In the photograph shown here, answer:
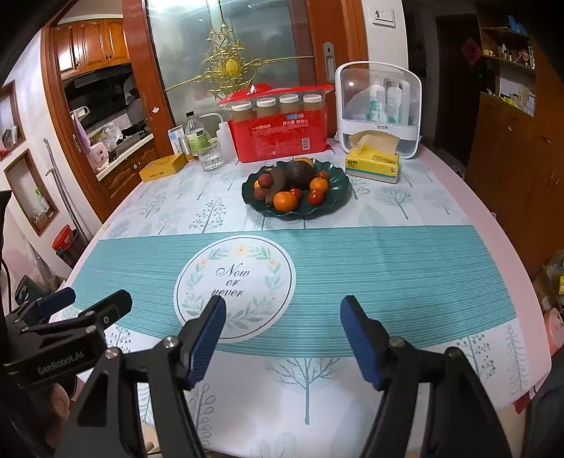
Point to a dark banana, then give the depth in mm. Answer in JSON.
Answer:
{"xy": [277, 187], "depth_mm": 446}

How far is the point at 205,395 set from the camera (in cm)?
20.7

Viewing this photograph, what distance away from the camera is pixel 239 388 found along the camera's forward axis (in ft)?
0.700

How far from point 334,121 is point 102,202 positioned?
57.54 inches

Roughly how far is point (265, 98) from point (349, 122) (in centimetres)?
24.6

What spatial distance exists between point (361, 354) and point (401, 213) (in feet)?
1.277

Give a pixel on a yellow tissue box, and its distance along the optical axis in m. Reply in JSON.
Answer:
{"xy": [373, 164], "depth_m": 0.461}

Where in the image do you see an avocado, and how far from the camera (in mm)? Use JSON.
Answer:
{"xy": [299, 175], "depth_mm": 443}

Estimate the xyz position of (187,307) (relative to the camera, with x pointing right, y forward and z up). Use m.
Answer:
(-0.149, 0.305, -0.102)

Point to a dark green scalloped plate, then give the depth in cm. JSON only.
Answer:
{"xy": [338, 187], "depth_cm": 44.8}

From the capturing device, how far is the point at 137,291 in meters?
0.336

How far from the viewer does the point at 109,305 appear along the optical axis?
0.109 meters

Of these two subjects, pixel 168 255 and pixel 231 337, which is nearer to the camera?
pixel 231 337

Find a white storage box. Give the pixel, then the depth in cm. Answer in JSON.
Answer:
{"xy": [379, 109], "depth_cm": 49.0}

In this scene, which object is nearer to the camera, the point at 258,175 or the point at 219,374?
the point at 219,374

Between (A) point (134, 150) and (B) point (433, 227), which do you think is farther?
(A) point (134, 150)

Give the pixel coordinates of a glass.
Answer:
[211,157]

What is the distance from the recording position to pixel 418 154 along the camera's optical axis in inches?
23.09

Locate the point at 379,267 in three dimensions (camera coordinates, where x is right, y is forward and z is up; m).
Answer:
(0.150, 0.311, -0.039)

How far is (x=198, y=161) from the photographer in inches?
29.46

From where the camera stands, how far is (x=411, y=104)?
43.8 cm

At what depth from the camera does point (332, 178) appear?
481 millimetres

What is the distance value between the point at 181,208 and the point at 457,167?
289.0 centimetres
